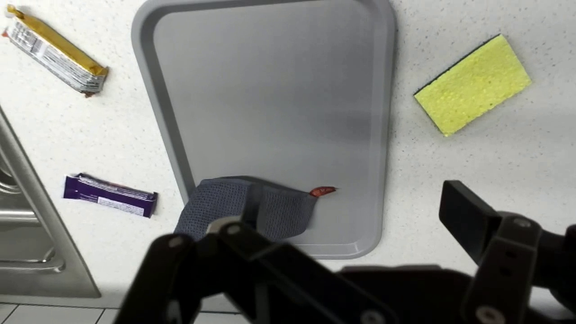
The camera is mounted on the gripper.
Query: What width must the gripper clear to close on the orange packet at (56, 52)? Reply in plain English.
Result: The orange packet at (56, 52) is approximately 4.3 centimetres in width.
